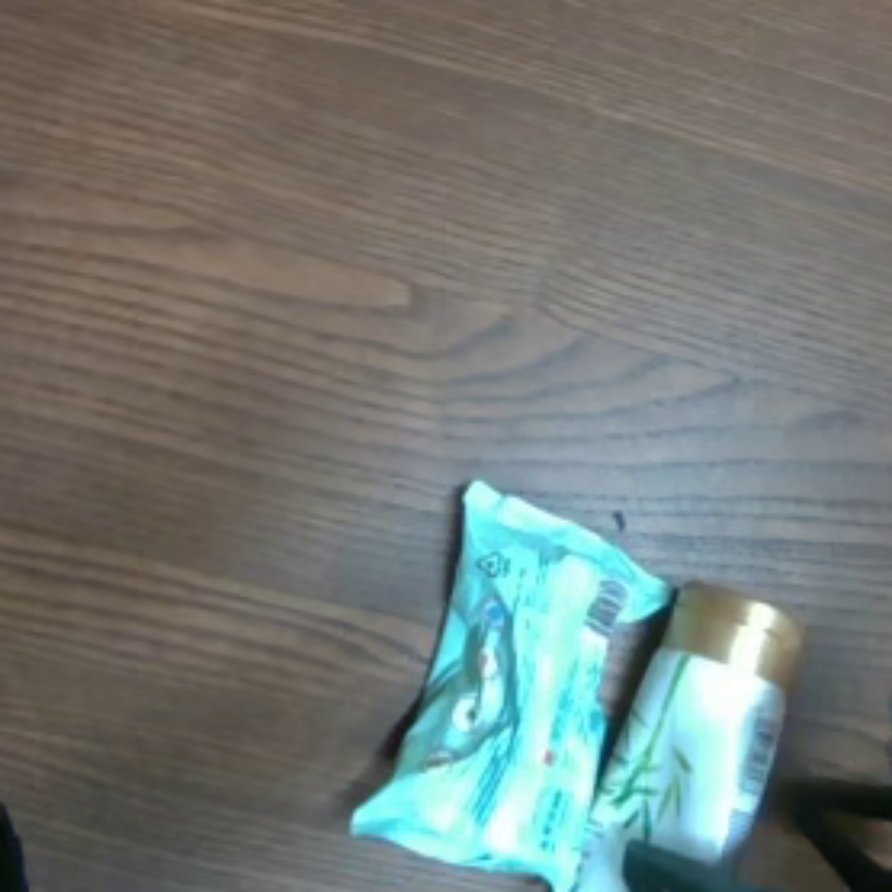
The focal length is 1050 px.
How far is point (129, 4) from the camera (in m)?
0.38
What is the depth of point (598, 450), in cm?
40.0
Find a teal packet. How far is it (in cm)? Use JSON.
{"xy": [479, 806], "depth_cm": 34.8}
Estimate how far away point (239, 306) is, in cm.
38.0
